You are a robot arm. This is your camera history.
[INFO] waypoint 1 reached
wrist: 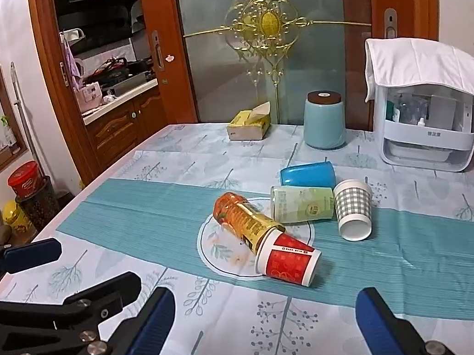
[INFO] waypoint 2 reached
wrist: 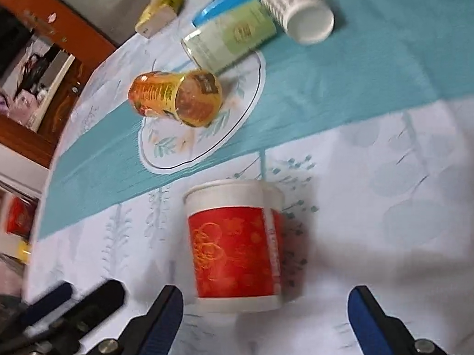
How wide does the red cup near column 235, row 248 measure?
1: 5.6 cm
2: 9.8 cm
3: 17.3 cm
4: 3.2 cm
1
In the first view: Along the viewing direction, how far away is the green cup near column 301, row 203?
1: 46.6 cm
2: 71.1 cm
1
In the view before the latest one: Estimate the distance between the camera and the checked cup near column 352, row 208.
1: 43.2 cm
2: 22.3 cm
1
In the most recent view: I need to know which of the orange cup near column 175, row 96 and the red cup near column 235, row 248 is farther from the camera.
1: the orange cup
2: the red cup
1
